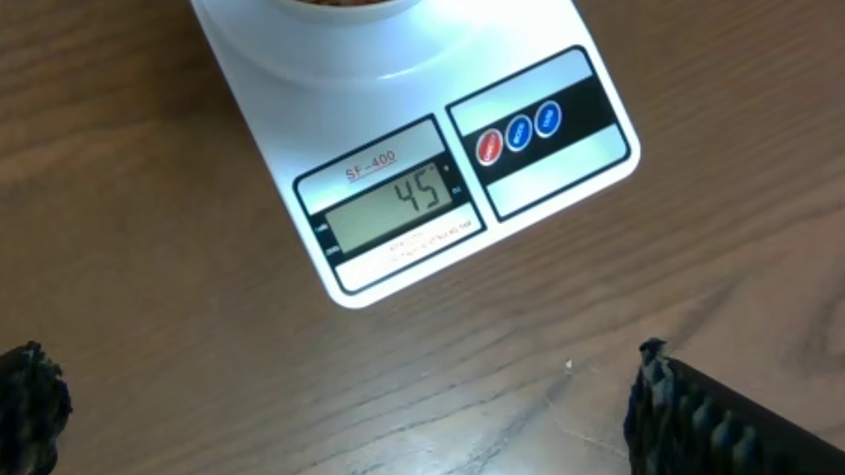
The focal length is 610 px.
Which way should the end effector shift to line up with the white scale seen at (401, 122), left or right?
Right.

Determine if the end effector, advanced 29 centimetres along its pointing direction, would still be short of the white scale. Write 1 for yes and 0 for no.
0

